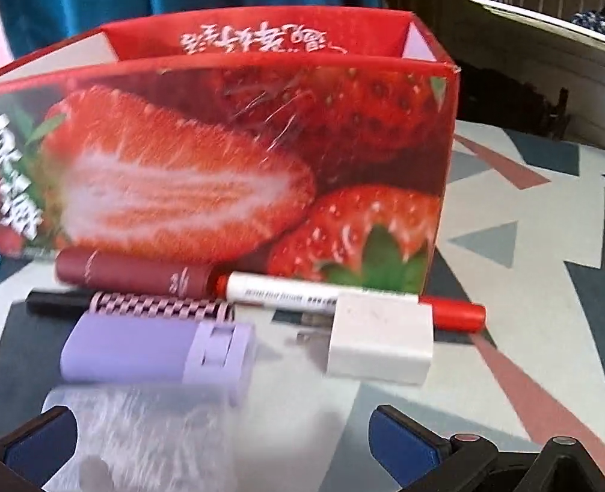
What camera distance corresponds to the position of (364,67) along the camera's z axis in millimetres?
171

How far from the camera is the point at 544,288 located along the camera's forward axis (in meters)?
0.25

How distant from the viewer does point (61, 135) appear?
0.690ft

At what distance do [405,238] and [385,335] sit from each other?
0.05 m

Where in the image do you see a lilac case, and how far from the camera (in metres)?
(154, 348), 0.186 metres

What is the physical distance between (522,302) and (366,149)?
135 mm

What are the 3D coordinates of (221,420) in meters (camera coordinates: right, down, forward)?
(-0.033, 0.074, 0.180)

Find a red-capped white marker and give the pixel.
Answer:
[340,297]

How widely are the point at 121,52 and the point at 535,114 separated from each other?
0.72 meters

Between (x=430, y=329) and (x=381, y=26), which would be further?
(x=381, y=26)

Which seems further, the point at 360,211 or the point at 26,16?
the point at 26,16

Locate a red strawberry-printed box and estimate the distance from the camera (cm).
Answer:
(219, 164), 20.8 cm

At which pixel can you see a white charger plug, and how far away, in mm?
(379, 345), 189 mm

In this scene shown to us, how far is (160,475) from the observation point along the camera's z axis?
0.509 ft

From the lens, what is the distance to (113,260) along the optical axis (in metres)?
0.24

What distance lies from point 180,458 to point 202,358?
0.143ft

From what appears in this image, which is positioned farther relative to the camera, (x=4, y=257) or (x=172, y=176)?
(x=4, y=257)

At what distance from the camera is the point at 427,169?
192 millimetres

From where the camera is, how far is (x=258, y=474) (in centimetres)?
16.1

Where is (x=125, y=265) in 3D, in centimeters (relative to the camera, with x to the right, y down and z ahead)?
(-9.7, 1.0, 23.5)

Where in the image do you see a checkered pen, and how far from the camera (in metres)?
[148, 306], 0.217 metres

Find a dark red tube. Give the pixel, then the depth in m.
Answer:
[136,270], 0.234 m

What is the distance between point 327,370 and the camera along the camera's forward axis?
20.0 cm
